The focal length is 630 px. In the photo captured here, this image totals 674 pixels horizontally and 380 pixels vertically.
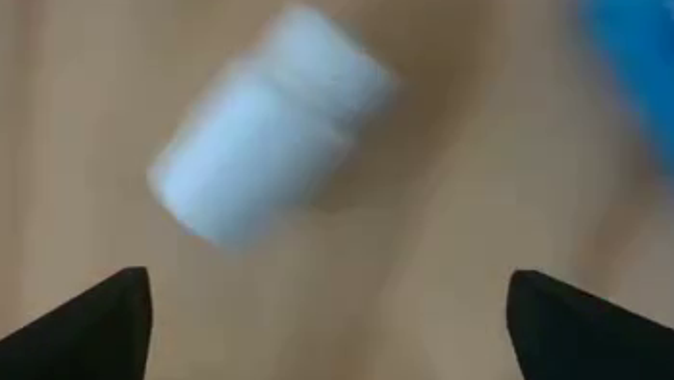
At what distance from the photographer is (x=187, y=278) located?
0.798ft

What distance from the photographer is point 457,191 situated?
0.736ft

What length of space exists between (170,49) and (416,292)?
0.127 m

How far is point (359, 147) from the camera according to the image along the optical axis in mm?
224

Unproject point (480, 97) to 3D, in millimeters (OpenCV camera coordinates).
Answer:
(48, -31, 216)

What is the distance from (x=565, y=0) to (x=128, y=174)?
0.545ft

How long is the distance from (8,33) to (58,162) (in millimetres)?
53

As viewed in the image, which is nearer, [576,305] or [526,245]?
[576,305]

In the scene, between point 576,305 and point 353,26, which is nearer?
point 576,305

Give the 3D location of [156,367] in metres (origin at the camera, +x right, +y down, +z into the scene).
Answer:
(-0.076, 0.074, 0.255)

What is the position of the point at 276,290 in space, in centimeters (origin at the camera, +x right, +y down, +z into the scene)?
(-2.4, 3.9, 24.0)

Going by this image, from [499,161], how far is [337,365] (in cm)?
9.9

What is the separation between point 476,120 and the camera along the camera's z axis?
218 mm

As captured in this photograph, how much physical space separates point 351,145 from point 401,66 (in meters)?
0.032

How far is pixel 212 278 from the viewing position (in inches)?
9.53

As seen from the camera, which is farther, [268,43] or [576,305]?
[268,43]

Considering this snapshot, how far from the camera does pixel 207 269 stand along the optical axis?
242 mm

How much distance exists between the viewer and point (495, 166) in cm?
22.1

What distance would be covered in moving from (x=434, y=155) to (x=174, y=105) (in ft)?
0.316

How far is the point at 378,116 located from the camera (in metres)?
0.221

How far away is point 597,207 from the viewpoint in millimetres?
220
